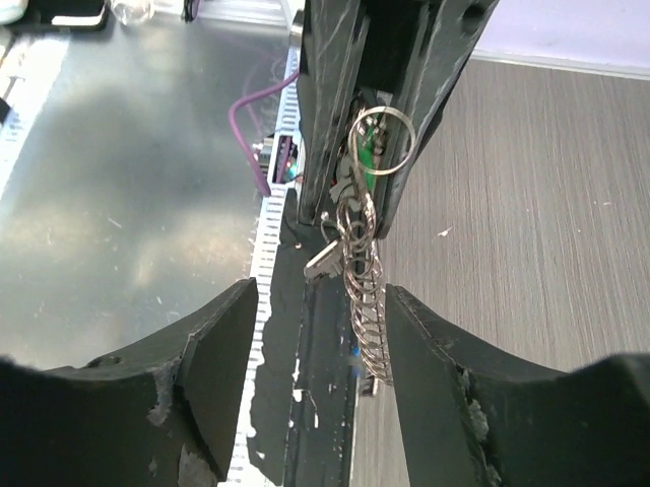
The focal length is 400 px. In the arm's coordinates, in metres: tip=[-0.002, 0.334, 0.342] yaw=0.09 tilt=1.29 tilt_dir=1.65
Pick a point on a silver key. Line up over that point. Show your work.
Silver key: at (328, 261)
Going straight down, the gripper lands at: (311, 377)
Error right in the picture ≈ 0.005 m
Error up in the picture ≈ 0.018 m
Picture right, in the arm's axes = (cos(yaw), sin(yaw)) = (cos(0.09), sin(0.09)) = (0.996, 0.090)
Picture up, in the arm's axes = (-sin(yaw), cos(yaw)) = (-0.090, 0.996)
Move = error right * picture right + error up * picture up = 0.005 * (0.996, 0.090) + 0.018 * (-0.090, 0.996) = (0.003, 0.018) m
Goal = tip + move = (-0.002, 0.334) + (0.003, 0.018) = (0.001, 0.352) m
Distance to move = sqrt(0.003^2 + 0.018^2) = 0.018 m
Already lined up (within 0.02 m)? 0.018 < 0.02, so yes
